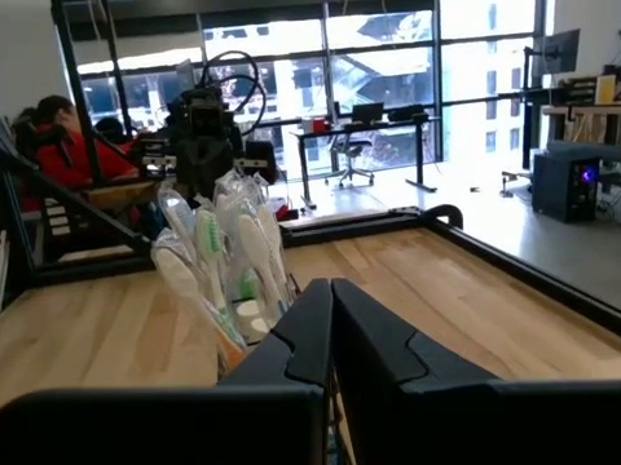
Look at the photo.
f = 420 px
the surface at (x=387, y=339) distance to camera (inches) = 3
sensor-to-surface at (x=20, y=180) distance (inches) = 26
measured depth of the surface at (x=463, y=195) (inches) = 158
